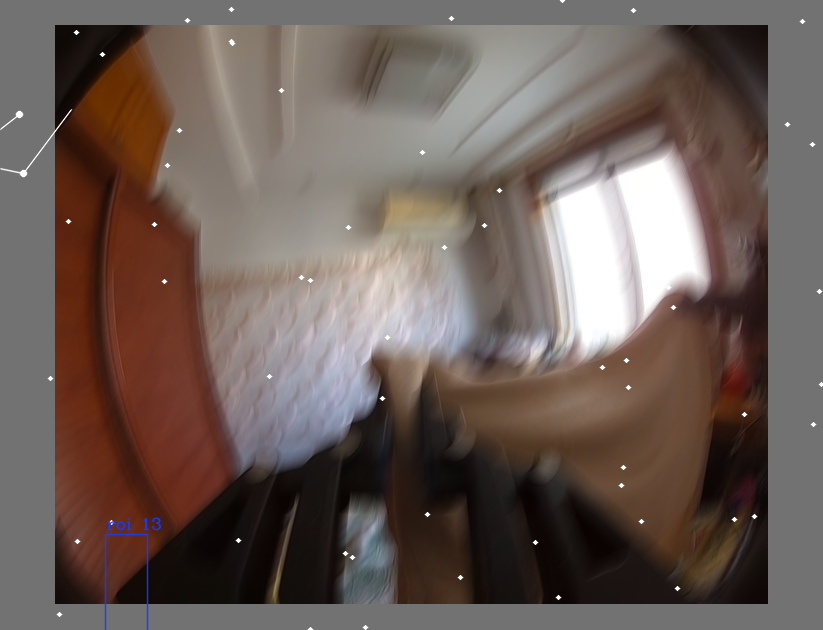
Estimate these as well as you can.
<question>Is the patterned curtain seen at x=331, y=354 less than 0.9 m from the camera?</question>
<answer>No</answer>
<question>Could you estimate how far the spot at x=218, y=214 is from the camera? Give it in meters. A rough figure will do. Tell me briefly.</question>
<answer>Estimated at 1.9 m.</answer>
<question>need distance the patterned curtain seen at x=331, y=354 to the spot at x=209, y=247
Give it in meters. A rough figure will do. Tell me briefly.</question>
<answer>Approximately 1.4 m.</answer>
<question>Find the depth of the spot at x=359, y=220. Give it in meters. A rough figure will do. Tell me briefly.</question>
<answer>The depth is 2.3 m.</answer>
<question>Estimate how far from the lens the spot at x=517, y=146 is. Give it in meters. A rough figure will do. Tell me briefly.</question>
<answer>That's 1.7 m.</answer>
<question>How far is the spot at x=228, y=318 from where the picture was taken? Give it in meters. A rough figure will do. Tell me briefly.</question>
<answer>The spot at x=228, y=318 sits about 1.9 m away.</answer>
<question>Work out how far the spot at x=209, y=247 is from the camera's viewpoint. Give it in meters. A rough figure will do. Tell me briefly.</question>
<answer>Estimated at 1.8 m.</answer>
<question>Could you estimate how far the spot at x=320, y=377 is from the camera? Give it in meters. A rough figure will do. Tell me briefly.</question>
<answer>2.1 m.</answer>
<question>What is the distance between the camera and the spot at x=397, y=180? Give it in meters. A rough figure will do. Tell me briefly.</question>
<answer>About 2.3 m.</answer>
